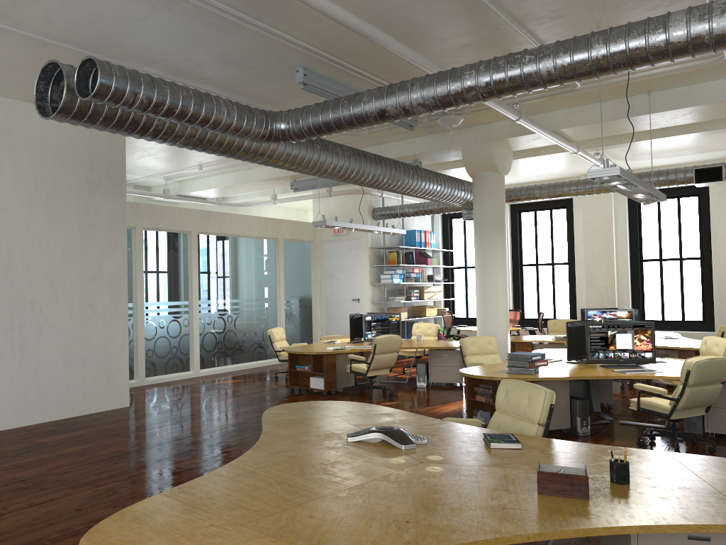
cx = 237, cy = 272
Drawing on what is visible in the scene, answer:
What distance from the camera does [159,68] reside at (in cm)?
748

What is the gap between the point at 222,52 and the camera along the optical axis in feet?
23.0

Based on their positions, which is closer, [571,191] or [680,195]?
[571,191]

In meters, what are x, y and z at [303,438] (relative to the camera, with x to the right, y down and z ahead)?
(0.46, 1.16, 4.38)

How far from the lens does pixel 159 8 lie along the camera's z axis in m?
5.91

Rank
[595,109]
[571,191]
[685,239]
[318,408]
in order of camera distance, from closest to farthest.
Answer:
[318,408]
[595,109]
[571,191]
[685,239]

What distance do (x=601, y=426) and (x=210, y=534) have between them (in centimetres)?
699

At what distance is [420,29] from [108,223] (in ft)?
17.4

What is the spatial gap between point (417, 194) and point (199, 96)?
584 centimetres

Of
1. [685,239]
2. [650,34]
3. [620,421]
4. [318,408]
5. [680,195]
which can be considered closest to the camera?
[650,34]

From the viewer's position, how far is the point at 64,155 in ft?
29.9

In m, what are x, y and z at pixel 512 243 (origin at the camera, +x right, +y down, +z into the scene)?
(7.39, -0.79, 16.91)

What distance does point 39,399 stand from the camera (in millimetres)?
8692

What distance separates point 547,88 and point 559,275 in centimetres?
1900

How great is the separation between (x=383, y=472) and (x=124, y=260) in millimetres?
6950

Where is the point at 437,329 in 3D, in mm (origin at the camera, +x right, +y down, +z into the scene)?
(4143, 1180, 13000)

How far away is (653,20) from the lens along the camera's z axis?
451 cm

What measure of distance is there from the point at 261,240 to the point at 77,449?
8562 mm

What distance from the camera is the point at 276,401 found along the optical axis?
10.0 metres

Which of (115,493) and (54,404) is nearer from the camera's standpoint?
(115,493)

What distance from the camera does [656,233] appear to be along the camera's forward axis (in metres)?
20.8

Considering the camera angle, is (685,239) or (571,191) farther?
(685,239)

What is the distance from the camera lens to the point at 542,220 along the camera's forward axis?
22.2 meters
